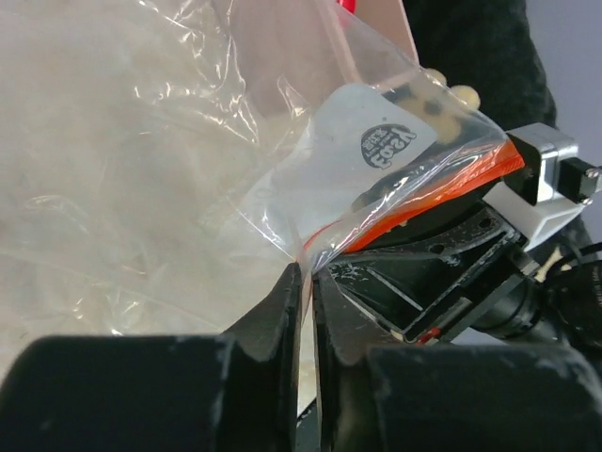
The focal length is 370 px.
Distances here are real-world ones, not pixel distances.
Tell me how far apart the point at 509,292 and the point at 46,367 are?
0.813 feet

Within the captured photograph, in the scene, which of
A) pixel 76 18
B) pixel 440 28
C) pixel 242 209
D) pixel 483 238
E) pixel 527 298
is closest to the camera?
pixel 483 238

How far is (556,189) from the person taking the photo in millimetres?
223

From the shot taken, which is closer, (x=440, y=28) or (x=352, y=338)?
(x=352, y=338)

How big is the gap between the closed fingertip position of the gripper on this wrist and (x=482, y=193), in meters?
0.160

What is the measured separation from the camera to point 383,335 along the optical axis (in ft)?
0.270

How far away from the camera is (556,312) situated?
26.0 centimetres

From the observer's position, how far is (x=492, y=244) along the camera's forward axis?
0.221 metres

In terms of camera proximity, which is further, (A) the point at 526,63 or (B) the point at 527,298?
(A) the point at 526,63

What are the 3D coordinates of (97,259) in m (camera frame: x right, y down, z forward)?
(-0.159, 0.025, 0.277)

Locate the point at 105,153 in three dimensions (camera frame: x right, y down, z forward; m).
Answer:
(-0.161, -0.059, 0.294)

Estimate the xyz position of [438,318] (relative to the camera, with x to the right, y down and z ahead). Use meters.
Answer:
(0.086, 0.060, 0.238)

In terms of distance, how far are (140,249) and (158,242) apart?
1.8 cm

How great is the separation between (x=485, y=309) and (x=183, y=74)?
0.340 m

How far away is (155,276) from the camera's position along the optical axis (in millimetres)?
312

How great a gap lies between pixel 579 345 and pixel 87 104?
0.408 meters

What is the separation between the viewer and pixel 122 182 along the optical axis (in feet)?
0.990

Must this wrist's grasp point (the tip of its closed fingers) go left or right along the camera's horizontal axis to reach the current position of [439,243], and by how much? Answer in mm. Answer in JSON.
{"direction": "right", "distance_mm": 83}

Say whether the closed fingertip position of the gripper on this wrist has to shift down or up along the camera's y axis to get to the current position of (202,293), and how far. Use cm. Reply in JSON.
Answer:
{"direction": "down", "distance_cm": 4.4}

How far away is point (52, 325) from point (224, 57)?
0.316 m

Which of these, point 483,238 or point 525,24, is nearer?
point 483,238

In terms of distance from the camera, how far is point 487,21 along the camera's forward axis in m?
0.474

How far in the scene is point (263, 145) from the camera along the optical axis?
42.4cm

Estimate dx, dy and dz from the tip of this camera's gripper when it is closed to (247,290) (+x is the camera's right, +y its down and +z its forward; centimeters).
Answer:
(-6.2, 4.8, 23.9)

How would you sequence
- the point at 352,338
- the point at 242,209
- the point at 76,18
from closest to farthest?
1. the point at 352,338
2. the point at 76,18
3. the point at 242,209

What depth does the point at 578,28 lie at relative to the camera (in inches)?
22.71

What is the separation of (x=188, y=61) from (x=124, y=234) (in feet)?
0.631
